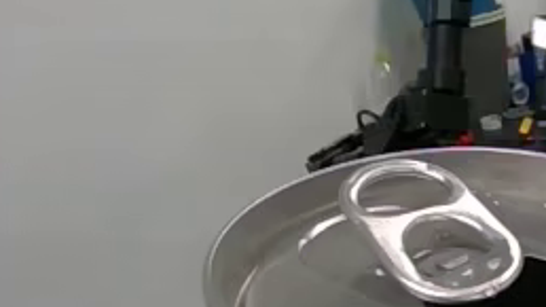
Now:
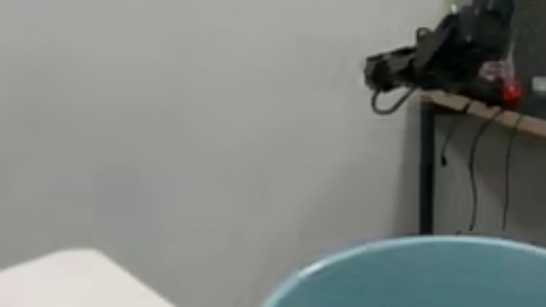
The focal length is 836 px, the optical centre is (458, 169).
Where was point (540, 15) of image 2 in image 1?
[475, 52]
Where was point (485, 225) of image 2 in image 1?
hidden
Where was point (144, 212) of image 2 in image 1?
out of view
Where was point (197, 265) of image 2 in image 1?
out of view
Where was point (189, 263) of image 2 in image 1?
out of view
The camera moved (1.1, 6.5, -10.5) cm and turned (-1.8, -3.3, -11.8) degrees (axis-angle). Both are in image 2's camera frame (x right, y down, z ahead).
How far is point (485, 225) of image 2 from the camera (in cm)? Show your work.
In image 1: hidden, so can't triangulate
Depth by eye ≈ 225.9 cm
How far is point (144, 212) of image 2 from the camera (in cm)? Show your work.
In image 1: out of view, so can't triangulate
Depth by eye ≈ 151.6 cm
